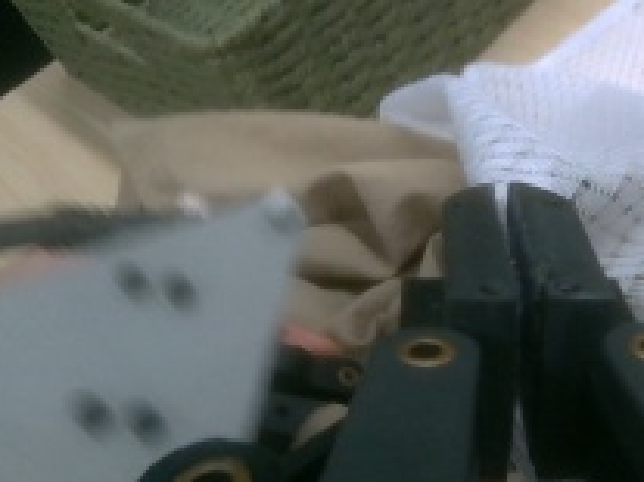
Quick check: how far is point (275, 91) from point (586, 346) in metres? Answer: 0.255 metres.
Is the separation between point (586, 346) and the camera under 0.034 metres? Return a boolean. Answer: False
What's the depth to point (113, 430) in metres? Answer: 0.098 metres.
